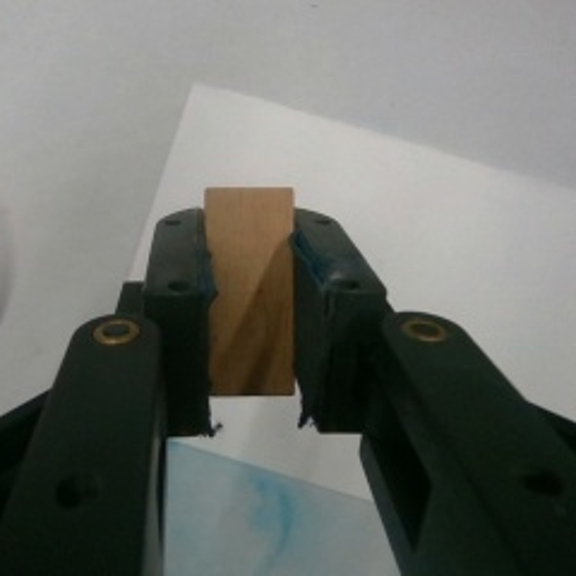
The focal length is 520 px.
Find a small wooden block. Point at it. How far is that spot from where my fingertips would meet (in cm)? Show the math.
Where the fingertips would meet: pixel (239, 265), depth ≈ 10.8 cm
Small wooden block: pixel (248, 212), depth ≈ 10.0 cm
Forward = object depth - fingertip depth = 10.0 - 10.8 = -0.8 cm
Right of the fingertips ≈ 0.1 cm
Down from the fingertips ≈ -1.0 cm
Distance = sqrt(forward^2 + right^2 + down^2) = sqrt((-0.8)^2 + 0.1^2 + (-1.0)^2) = 1.3 cm
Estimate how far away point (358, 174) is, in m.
0.167
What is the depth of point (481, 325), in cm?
15.9
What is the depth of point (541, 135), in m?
0.168
